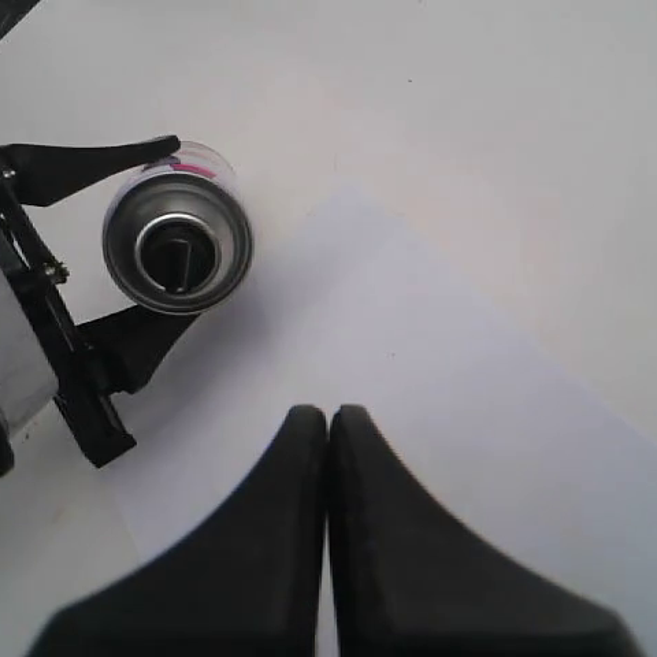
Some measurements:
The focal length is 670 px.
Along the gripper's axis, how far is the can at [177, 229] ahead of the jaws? 0.146 m
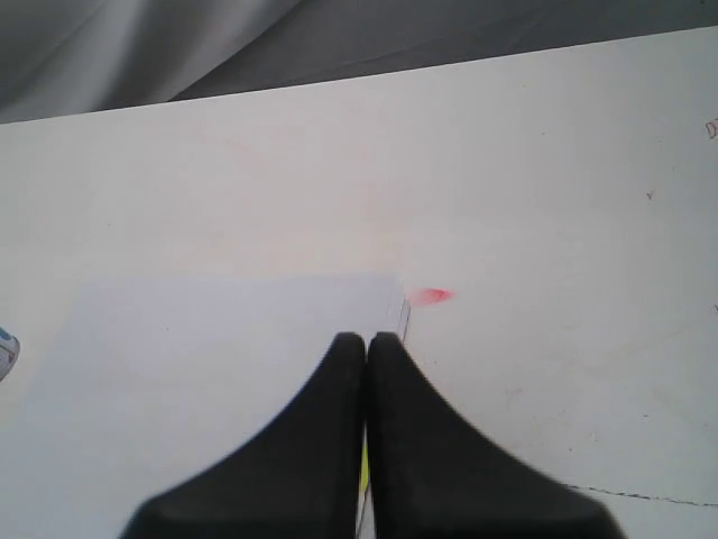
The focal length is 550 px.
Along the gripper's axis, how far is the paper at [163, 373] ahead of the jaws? 0.283 m
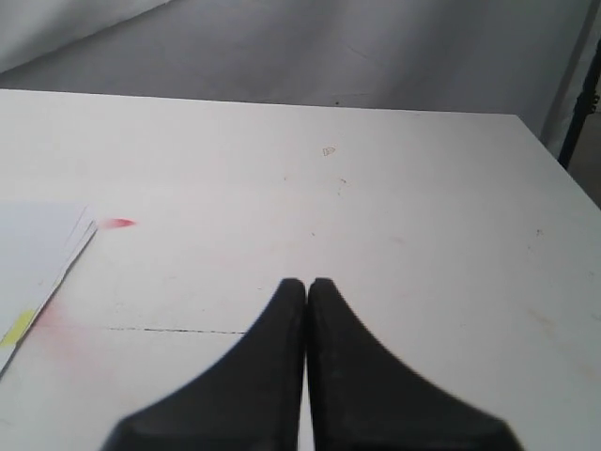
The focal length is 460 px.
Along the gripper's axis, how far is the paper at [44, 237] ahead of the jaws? 0.277 m
